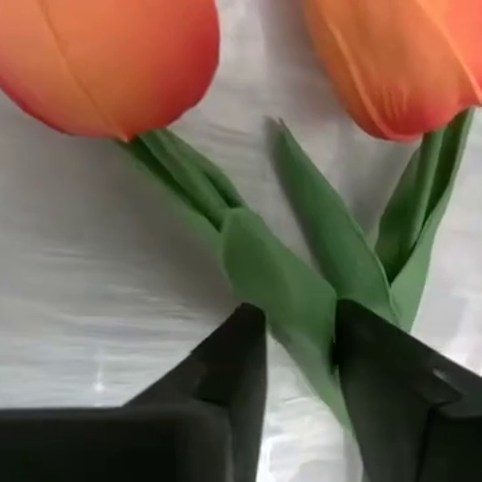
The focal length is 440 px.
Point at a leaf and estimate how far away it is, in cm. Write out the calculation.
Position in the image: (350, 263)
Edges: (308, 240), (351, 216)
Size in the image = sqrt((351 - 308)**2 + (240 - 216)**2) = 49 px
Physical size ~ 1.2 cm
Depth = focal length * physical size / size in the image = 440 * 1.2 / 49 = 10.8 cm
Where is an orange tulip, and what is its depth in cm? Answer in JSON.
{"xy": [102, 64], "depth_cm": 6.1}
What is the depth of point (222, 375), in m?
0.067
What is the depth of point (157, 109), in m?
0.068
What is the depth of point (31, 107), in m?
0.066
